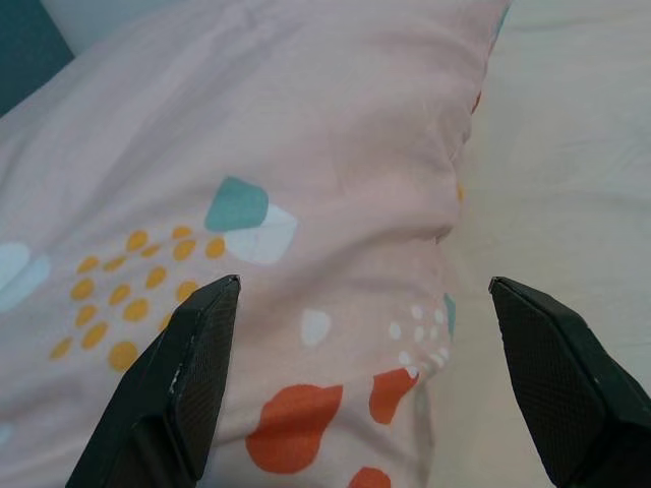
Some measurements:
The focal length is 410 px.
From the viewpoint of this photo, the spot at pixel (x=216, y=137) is 0.159 m away.
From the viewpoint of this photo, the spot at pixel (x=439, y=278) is 0.174 m away.
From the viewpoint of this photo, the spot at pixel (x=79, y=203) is 0.154 m away.
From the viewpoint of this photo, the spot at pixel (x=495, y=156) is 0.387 m away.
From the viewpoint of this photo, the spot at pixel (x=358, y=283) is 0.139 m away.
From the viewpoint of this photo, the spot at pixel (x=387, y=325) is 0.136 m away.
